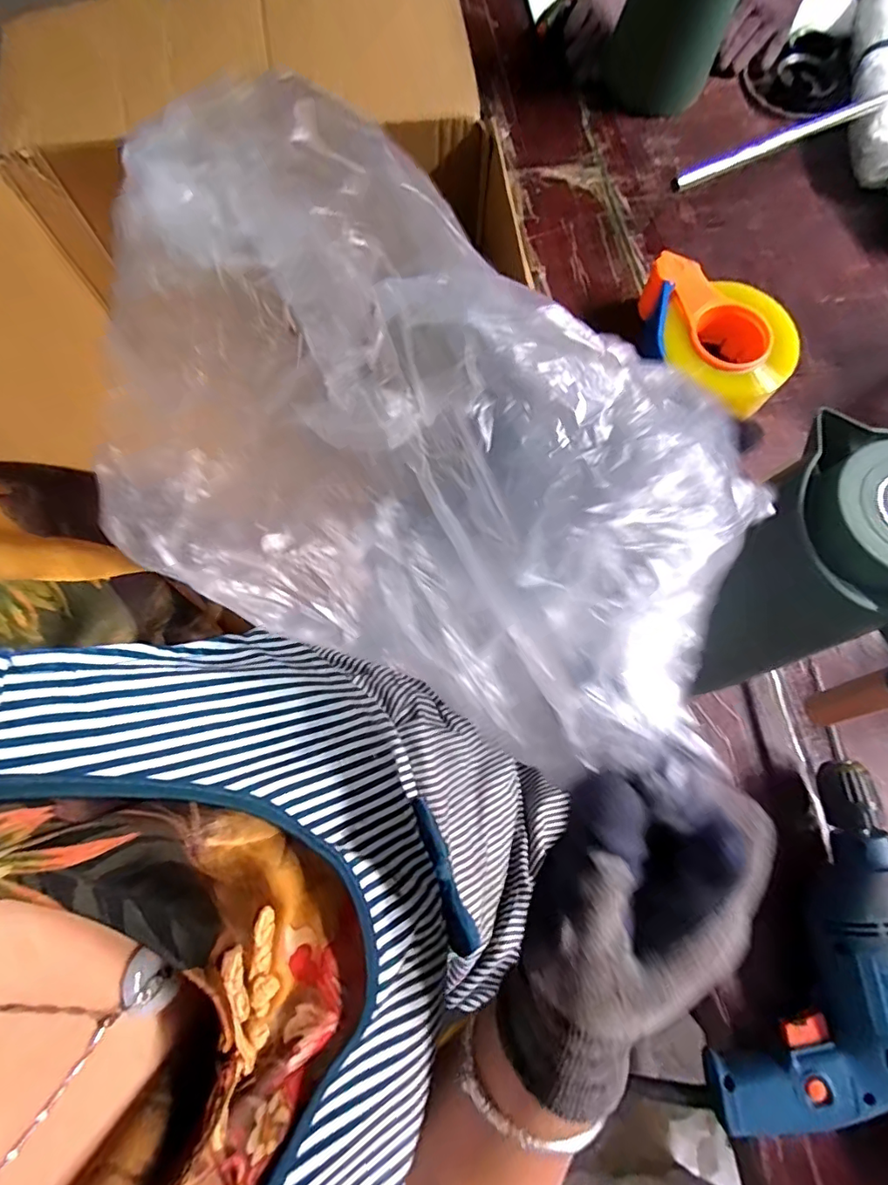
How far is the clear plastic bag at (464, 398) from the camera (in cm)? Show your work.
Endpoints: (122, 161), (774, 508)
Actual size ≈ 23.1 cm
Size in pixels = sqrt((774 - 122)^2 + (508 - 161)^2) = 739 px
Focal length ≈ 520 px
Distance from the camera = focal length * actual size / size in pixels = 520 * 23.1 / 739 = 16.3 cm
